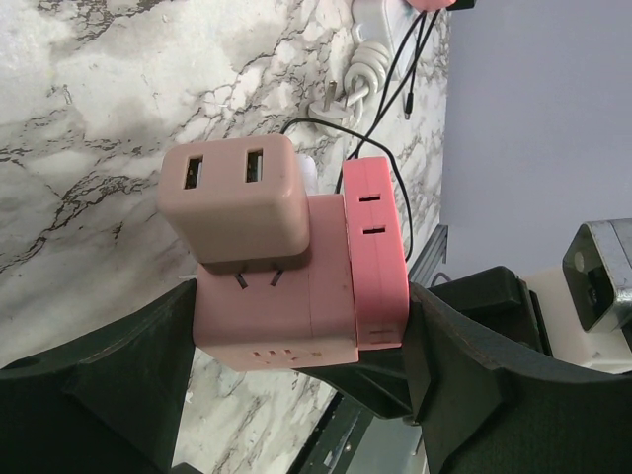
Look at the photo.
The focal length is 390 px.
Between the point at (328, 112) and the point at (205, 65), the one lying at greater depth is the point at (328, 112).
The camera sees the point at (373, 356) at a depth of 203 mm.
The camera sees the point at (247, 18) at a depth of 216 mm.
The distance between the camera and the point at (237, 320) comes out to 134 mm.
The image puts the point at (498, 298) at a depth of 199 mm.
